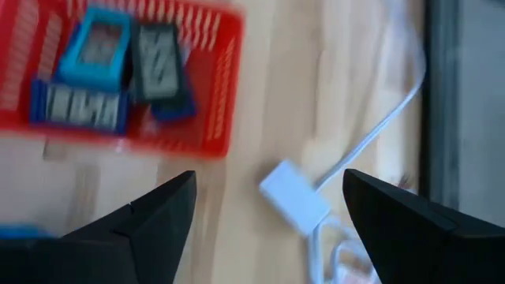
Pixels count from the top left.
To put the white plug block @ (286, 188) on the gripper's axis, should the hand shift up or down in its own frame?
It's down.

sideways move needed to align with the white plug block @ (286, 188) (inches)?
0.8 inches right, approximately.

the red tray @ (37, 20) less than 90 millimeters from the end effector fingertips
Nope

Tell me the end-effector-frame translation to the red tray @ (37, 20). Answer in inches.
You'd move 6.4 inches left, 2.8 inches up and 4.1 inches forward.

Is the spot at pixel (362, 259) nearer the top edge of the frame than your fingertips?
Nope.

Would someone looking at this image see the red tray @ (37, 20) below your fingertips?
Nope.

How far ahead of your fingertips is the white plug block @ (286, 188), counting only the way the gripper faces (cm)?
Approximately 10.5 centimeters.

